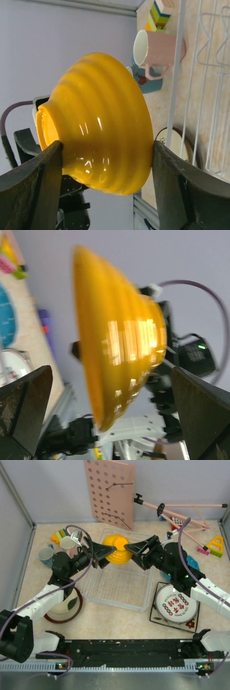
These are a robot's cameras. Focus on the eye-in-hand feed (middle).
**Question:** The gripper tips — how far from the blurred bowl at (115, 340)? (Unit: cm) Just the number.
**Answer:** 5.5

